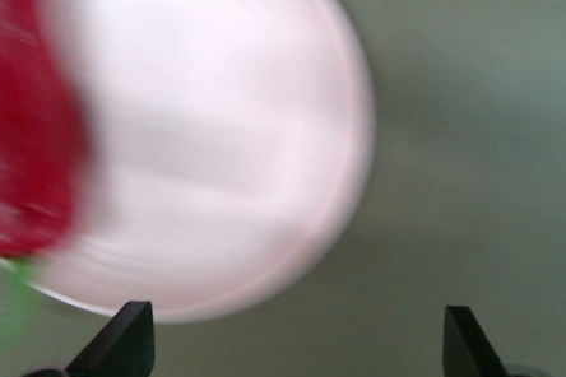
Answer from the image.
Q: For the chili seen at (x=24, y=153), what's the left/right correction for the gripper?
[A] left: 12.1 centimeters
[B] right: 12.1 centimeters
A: A
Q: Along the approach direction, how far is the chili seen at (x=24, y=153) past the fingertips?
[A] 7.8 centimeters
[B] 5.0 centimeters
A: B
